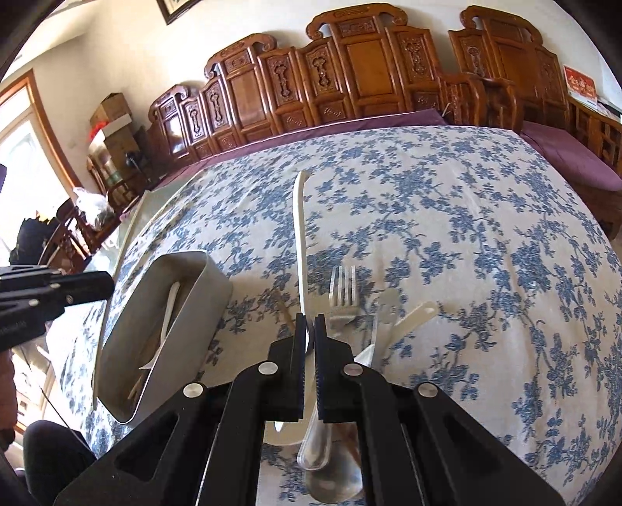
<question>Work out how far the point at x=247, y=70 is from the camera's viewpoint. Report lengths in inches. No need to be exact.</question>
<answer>40 in</answer>
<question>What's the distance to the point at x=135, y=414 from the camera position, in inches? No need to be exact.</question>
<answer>5 in</answer>
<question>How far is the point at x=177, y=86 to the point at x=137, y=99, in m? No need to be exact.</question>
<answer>0.57 m</answer>
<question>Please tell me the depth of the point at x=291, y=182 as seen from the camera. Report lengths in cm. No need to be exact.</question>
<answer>43 cm</answer>
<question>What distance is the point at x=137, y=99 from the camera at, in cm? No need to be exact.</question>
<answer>128 cm</answer>
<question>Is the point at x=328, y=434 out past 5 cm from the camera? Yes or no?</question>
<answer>Yes</answer>
